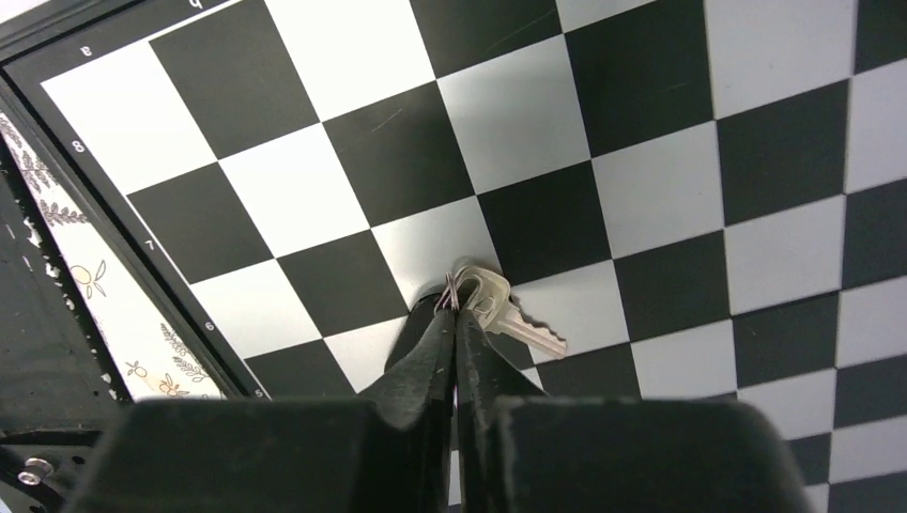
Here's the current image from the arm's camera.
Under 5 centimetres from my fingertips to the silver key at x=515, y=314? Yes
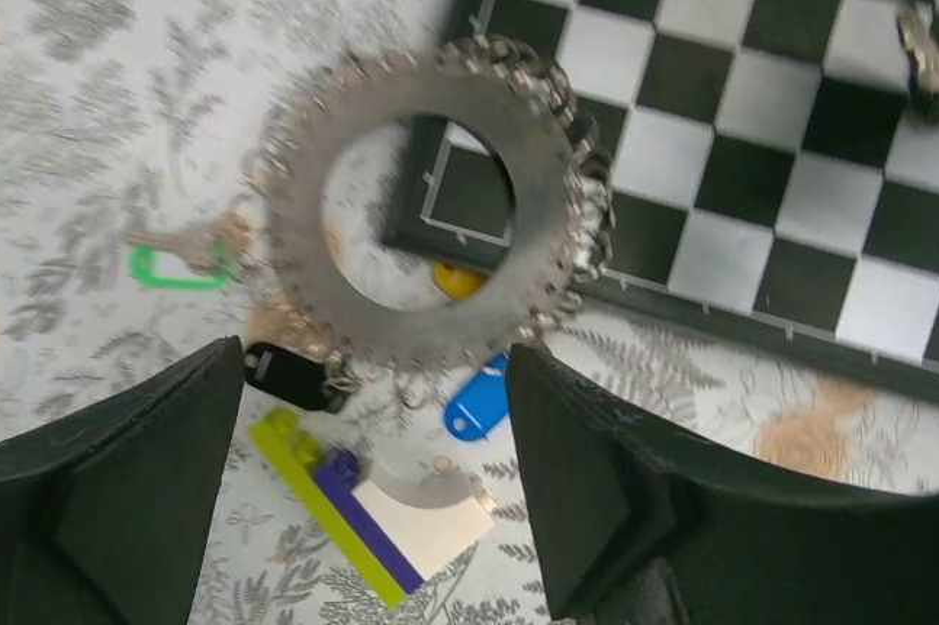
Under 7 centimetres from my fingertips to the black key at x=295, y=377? No
